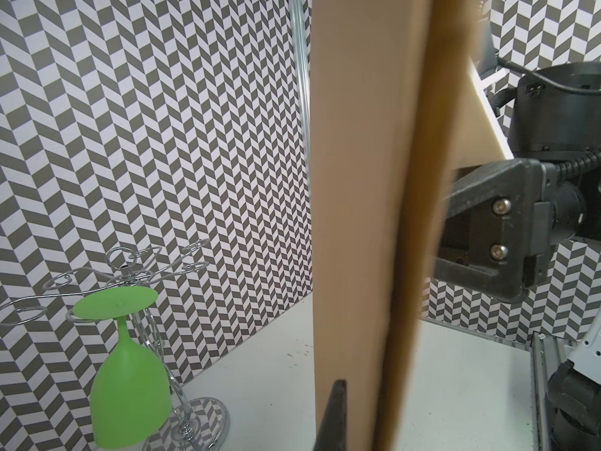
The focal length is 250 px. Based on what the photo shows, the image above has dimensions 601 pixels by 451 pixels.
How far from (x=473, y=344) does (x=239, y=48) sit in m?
0.93

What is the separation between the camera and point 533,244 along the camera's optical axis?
0.345 ft

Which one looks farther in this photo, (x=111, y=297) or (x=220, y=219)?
(x=220, y=219)

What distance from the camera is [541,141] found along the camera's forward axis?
6.13 inches

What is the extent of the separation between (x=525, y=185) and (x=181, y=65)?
691mm

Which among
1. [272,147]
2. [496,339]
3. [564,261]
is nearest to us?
[564,261]

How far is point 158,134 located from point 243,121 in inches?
8.48

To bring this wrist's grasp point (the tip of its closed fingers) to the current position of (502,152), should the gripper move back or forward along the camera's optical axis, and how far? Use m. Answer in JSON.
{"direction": "forward", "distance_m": 0.024}

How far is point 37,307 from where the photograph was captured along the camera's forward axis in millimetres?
497

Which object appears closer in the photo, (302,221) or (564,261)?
(564,261)

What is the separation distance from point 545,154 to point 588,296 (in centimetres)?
60.5

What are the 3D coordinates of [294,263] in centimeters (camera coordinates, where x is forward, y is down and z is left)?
(90.9, 13.0, 1.4)

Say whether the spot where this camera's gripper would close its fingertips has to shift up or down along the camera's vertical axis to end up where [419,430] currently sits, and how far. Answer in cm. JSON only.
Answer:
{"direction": "down", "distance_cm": 29.7}

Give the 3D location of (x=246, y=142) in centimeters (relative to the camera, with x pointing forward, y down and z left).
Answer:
(73.9, -21.5, 14.5)

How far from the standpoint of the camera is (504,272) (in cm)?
10.8

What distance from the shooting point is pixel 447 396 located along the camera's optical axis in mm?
470

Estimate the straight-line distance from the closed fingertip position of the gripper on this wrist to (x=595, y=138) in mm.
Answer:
214

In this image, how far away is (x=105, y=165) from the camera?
1.781 ft

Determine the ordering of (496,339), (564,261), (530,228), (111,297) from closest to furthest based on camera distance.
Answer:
(530,228)
(111,297)
(564,261)
(496,339)

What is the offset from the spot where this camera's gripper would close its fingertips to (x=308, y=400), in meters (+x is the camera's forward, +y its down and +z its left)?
(0.424, 0.291, -0.007)

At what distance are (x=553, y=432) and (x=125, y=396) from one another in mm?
625

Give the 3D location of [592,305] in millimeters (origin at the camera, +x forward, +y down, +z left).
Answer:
(475, 165, -647)

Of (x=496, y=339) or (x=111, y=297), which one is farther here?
(x=496, y=339)

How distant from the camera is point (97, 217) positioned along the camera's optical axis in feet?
1.78

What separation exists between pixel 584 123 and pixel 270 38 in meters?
0.80

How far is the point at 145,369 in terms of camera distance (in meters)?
0.35

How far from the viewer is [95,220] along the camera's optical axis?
54.1 cm
